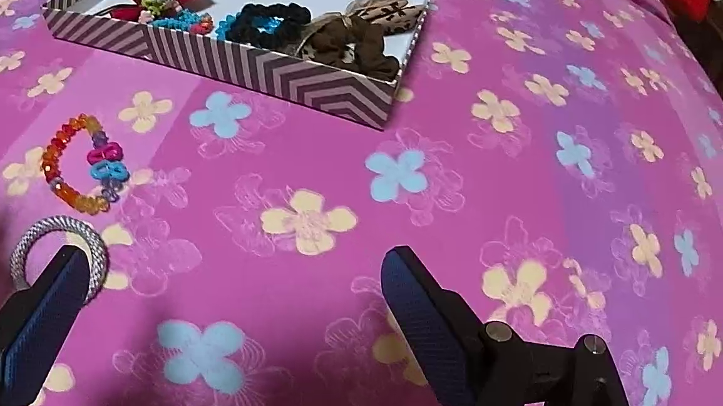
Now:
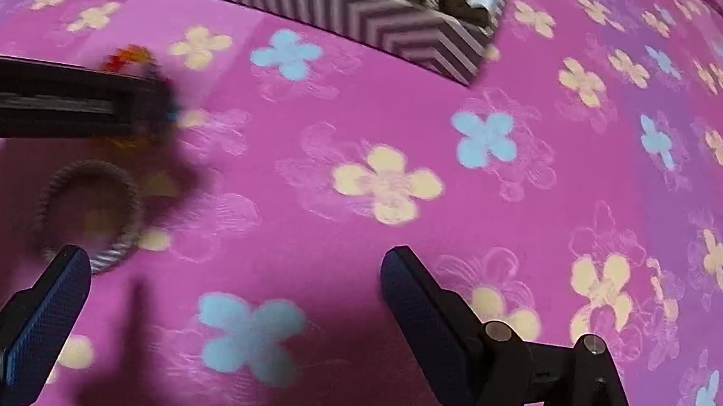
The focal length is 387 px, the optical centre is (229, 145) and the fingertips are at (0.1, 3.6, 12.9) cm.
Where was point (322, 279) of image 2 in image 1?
[257, 304]
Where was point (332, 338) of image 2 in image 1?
[269, 351]
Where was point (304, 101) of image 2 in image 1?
[235, 156]
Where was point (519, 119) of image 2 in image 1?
[430, 153]
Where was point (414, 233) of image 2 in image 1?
[332, 260]
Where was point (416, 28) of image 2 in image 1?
[330, 85]
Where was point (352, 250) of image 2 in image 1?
[280, 279]
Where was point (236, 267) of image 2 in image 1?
[185, 298]
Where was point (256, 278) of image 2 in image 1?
[202, 306]
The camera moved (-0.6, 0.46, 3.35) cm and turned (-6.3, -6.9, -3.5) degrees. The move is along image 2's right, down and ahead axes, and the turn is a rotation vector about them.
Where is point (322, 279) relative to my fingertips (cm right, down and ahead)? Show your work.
Match in image 1: (257, 304)
Lens distortion: too large to triangulate
Estimated depth ≈ 13.3 cm
Right of the camera ≈ 3.4 cm
Down from the camera ≈ 4.9 cm
From the fingertips = (right, down, depth) - fingertips = (3.4, 4.9, 13.3) - (0.1, 3.6, 12.9) = (3.3, 1.3, 0.4) cm
Between the fingers? maybe
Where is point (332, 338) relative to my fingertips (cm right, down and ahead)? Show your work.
Match in image 1: (269, 351)
Lens distortion: too large to triangulate
Estimated depth ≈ 11.9 cm
Right of the camera ≈ 3.6 cm
Down from the camera ≈ 6.7 cm
From the fingertips = (right, down, depth) - fingertips = (3.6, 6.7, 11.9) - (0.1, 3.6, 12.9) = (3.5, 3.1, -1.0) cm
Between the fingers? no
